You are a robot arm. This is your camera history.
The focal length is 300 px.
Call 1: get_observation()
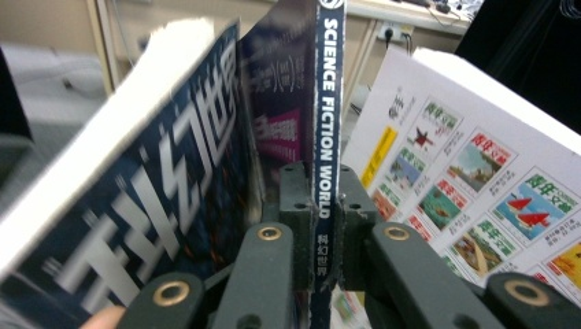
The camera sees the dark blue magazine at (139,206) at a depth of 3.0 inches.
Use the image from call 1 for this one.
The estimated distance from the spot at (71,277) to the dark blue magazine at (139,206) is 0.8 inches.
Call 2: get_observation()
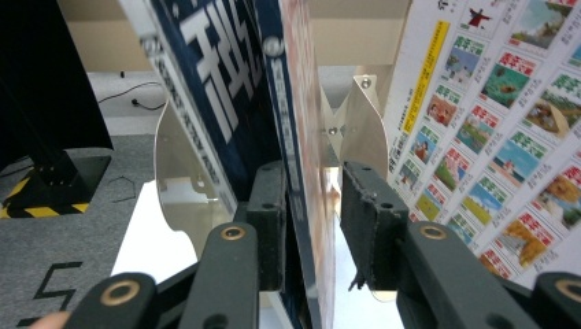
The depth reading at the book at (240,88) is 4.8 inches.
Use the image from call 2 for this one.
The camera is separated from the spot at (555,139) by 6.3 inches.
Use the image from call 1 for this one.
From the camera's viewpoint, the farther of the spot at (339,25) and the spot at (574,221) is the spot at (574,221).
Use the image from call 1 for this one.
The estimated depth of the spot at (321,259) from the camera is 3.6 inches.
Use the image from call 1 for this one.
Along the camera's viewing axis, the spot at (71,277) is 2.5 inches out.
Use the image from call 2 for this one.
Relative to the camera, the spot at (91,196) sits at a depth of 48.0 inches.
